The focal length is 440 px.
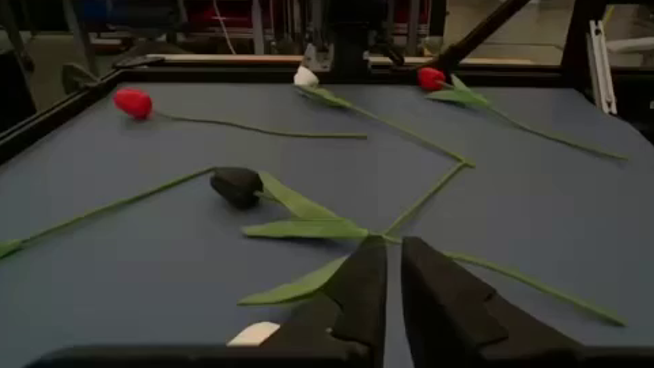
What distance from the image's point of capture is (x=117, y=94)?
581 millimetres

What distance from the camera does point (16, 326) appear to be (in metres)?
0.286

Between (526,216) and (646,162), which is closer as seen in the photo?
(526,216)

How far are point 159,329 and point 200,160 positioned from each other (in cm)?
23.3

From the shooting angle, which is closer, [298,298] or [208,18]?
[298,298]

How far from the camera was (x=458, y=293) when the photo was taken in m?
0.073

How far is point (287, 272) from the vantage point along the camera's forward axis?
12.63 inches

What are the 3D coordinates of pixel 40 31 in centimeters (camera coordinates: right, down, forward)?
(-286.6, -152.8, 459.0)

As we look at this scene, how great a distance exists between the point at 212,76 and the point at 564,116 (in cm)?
53.5

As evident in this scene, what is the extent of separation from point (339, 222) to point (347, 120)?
249 millimetres

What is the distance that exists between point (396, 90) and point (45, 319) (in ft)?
1.741

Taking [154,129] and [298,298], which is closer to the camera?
[298,298]

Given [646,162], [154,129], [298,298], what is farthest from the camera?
[154,129]

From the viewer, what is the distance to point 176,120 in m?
0.581

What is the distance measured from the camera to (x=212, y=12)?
3.528 metres

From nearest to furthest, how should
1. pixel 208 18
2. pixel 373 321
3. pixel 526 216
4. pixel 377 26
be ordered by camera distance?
pixel 373 321, pixel 526 216, pixel 377 26, pixel 208 18

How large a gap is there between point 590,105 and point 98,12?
148.36 inches

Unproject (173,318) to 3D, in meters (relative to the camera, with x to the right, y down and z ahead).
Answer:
(-0.097, 0.085, 0.286)

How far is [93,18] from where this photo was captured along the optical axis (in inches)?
137.96

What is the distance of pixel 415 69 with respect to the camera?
2.289 feet

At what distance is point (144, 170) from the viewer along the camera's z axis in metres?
0.463

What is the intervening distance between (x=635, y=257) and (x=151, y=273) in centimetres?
36.5

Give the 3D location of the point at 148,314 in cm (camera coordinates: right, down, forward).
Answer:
(-11.4, 8.4, 29.0)
